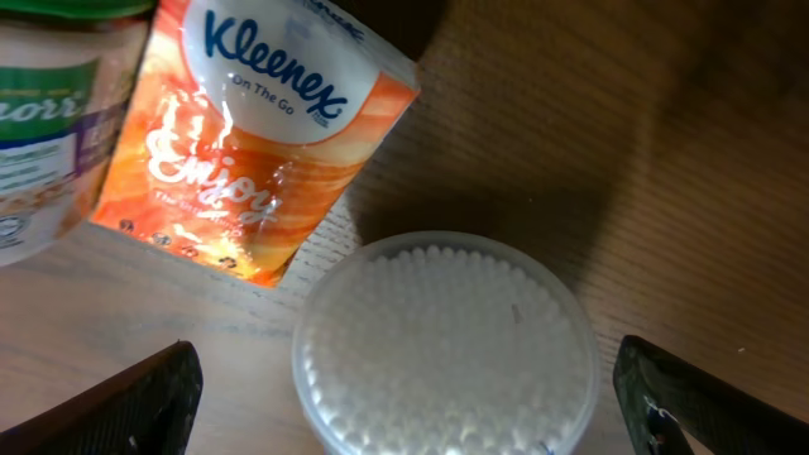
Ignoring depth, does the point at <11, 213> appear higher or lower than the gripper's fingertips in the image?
higher

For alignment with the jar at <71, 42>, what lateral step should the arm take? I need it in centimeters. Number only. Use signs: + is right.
-5.0

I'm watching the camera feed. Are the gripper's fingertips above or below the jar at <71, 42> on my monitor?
below

